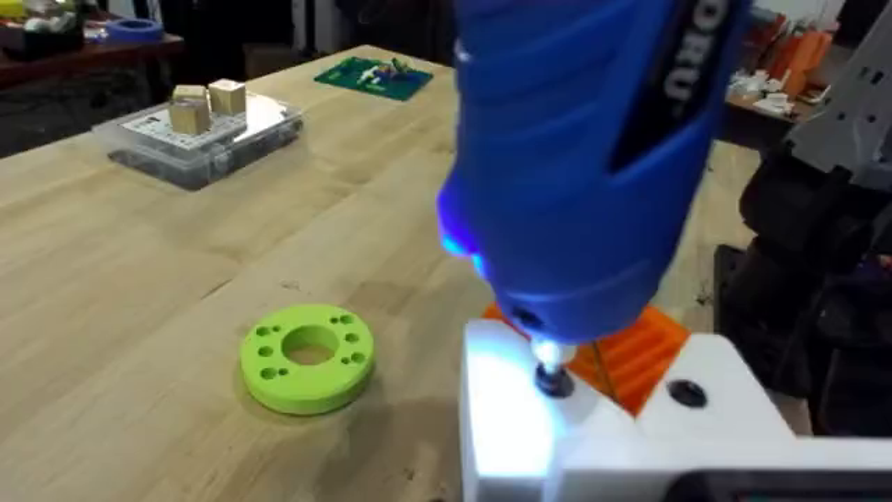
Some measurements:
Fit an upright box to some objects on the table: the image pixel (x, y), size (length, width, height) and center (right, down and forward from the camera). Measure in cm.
green plastic ring: [279, 384], [8.5, 8.4, 2.1], [-9.5, 7.6, 35.1] cm

